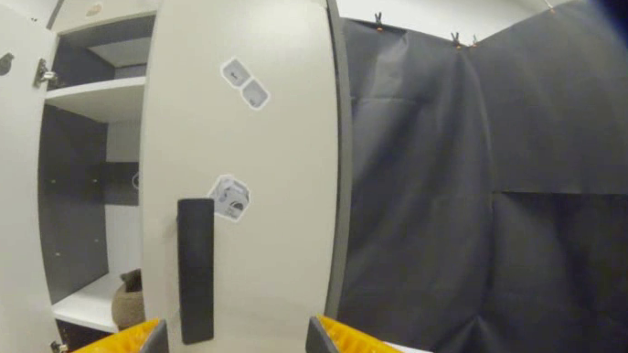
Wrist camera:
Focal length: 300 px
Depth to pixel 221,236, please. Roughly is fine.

Approximately 0.29 m

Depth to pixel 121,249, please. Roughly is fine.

Approximately 0.59 m

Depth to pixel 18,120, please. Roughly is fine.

Approximately 0.26 m

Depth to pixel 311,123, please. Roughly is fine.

Approximately 0.36 m

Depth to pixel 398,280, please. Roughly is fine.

Approximately 0.97 m

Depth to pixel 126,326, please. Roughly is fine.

Approximately 0.33 m

